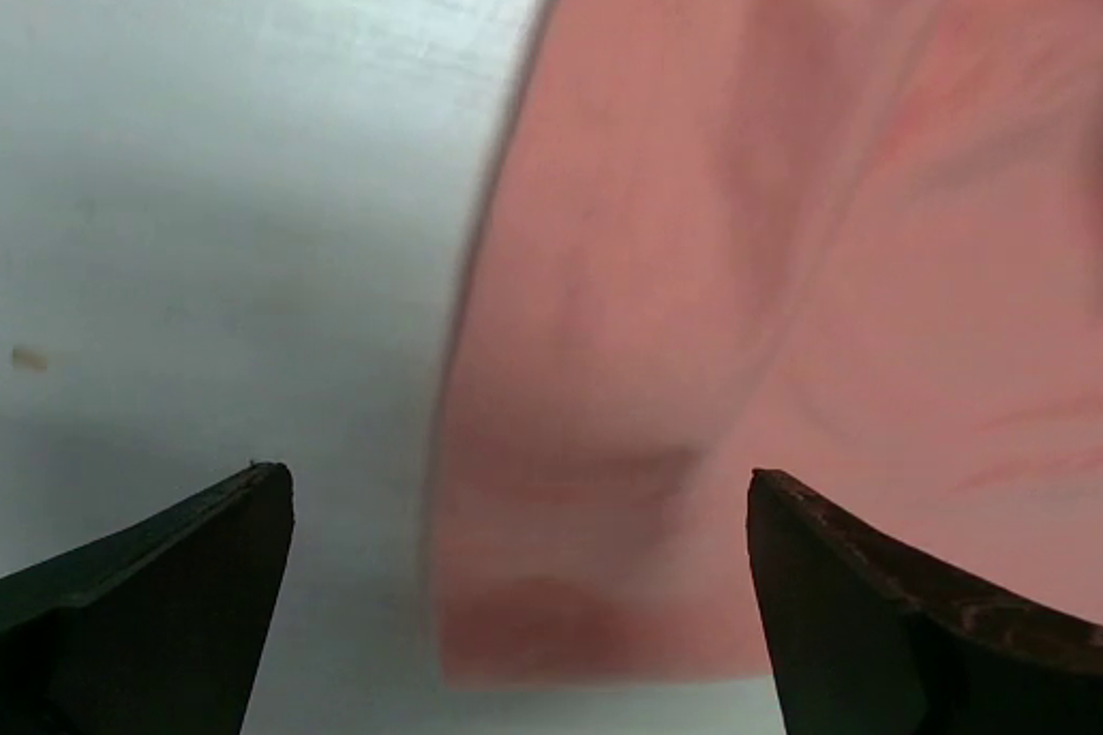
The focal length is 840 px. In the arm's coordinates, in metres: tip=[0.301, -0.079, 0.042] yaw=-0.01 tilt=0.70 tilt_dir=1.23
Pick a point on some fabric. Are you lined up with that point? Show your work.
Fabric: pixel (868, 211)
Going straight down, the gripper lands at: (487, 444)
Error right in the image: about 0.082 m
Error up in the image: about 0.047 m
Image right, in the arm's axes = (cos(yaw), sin(yaw)) = (cos(-0.01), sin(-0.01)) = (1.000, -0.010)
Image up, in the arm's axes = (-sin(yaw), cos(yaw)) = (0.010, 1.000)
Move = error right * image right + error up * image up = 0.082 * (1.000, -0.010) + 0.047 * (0.010, 1.000) = (0.082, 0.046) m
Target = tip + move = (0.301, -0.079) + (0.082, 0.046) = (0.383, -0.033) m
Distance to move = sqrt(0.082^2 + 0.046^2) = 0.094 m
Lined up (within 0.02 m)? 0.094 >= 0.02, so no
